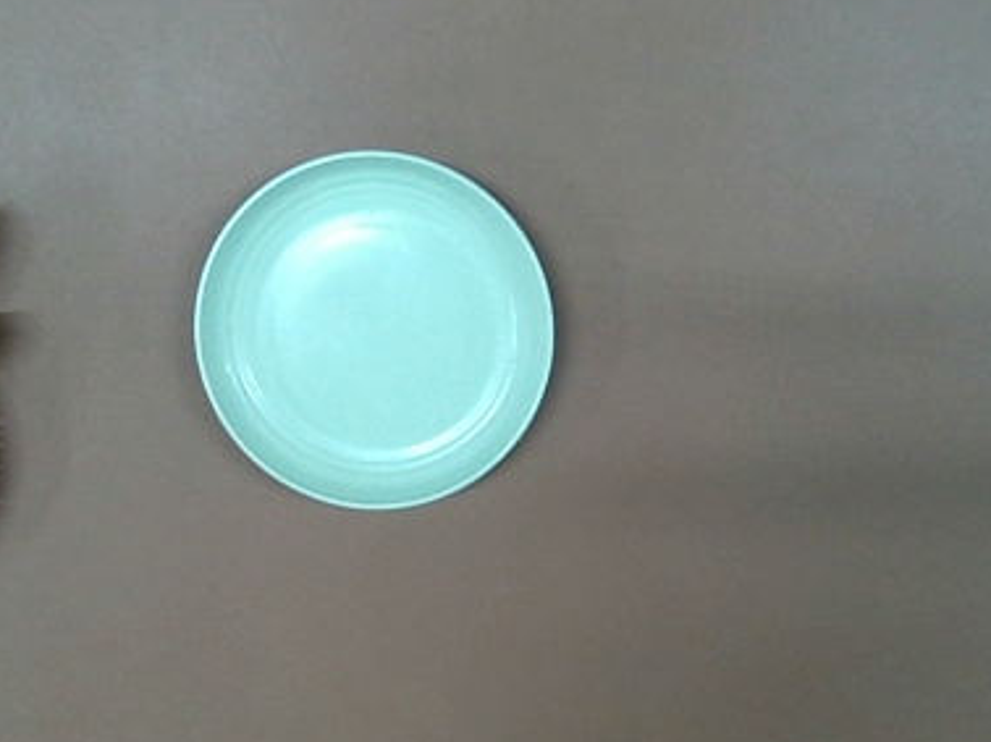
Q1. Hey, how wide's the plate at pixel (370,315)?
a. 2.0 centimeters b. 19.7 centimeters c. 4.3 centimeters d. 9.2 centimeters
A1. b.

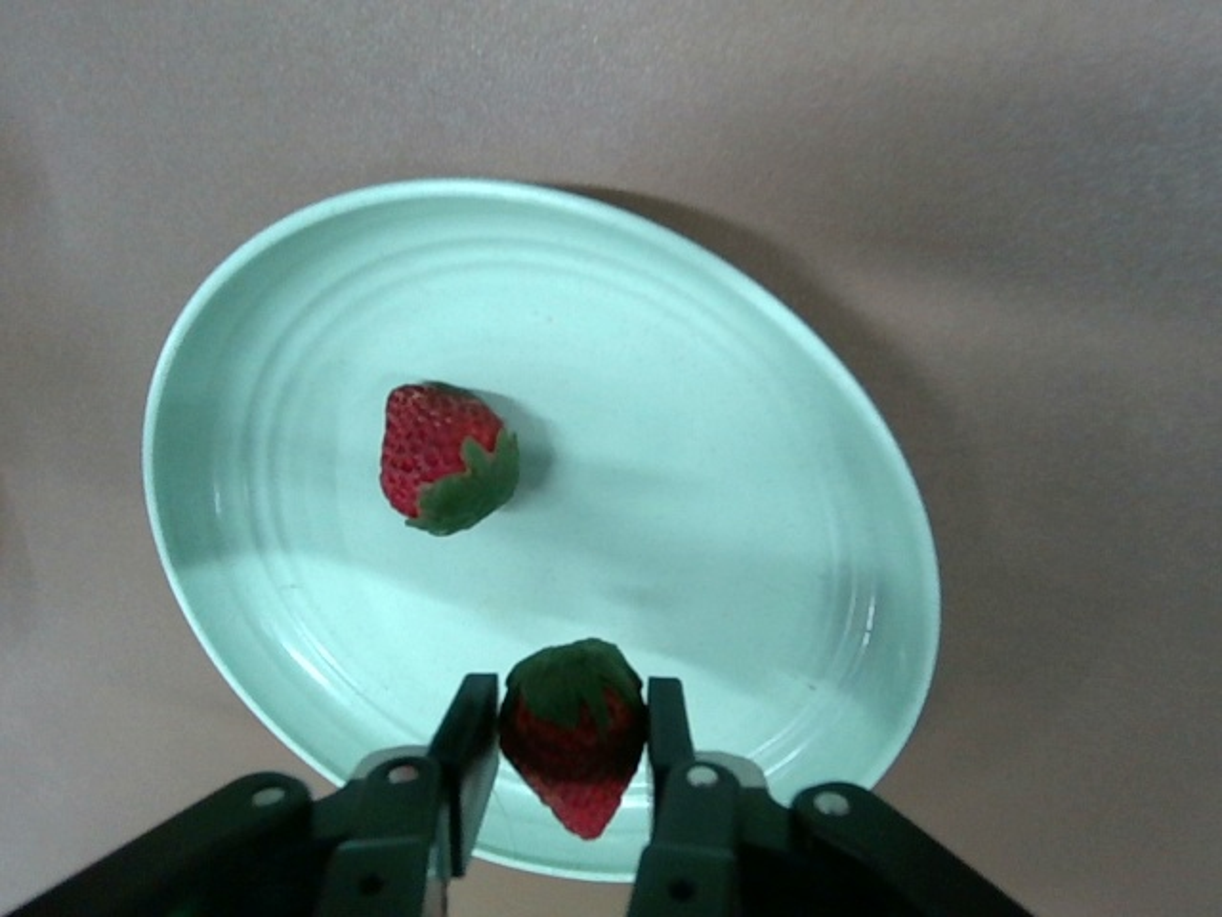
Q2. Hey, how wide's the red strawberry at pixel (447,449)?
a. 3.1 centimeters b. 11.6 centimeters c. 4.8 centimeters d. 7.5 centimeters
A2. a.

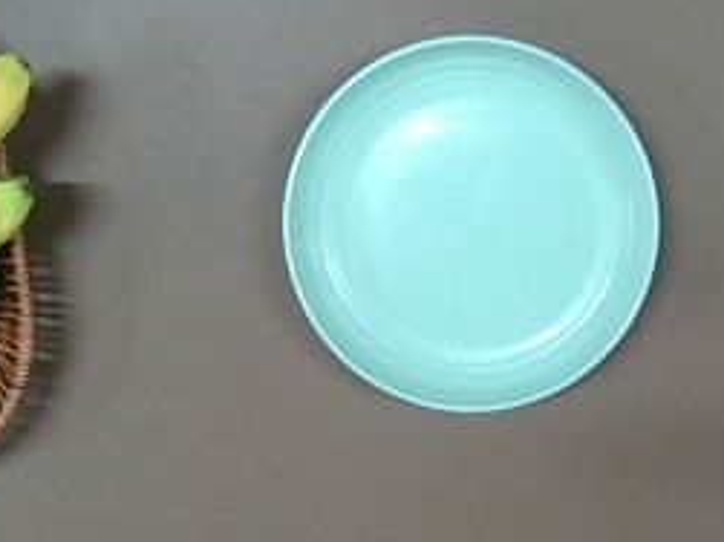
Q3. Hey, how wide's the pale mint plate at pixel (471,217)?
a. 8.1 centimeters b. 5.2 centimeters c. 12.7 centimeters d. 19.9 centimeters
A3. d.

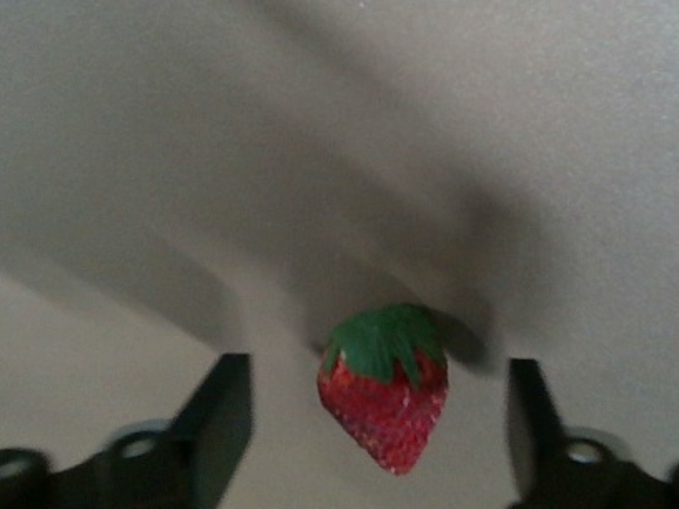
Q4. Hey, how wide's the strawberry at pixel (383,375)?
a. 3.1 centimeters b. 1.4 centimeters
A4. a.

